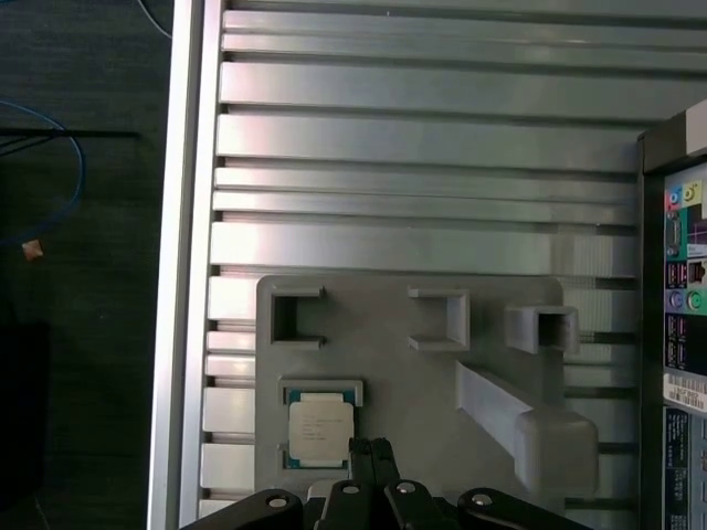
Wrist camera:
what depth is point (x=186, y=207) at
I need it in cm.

That's 31.8 cm.

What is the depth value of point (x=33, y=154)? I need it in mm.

1178 mm, roughly.

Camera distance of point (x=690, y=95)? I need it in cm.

I'd say 32.1 cm.

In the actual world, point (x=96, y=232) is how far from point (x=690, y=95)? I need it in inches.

50.0 in or so.

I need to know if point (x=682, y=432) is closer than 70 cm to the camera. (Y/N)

Y

